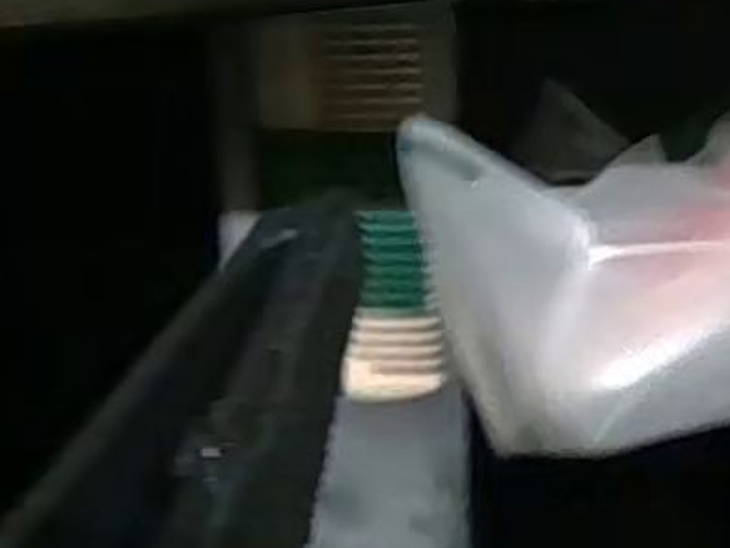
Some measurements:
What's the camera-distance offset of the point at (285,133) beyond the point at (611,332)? About 5 centimeters
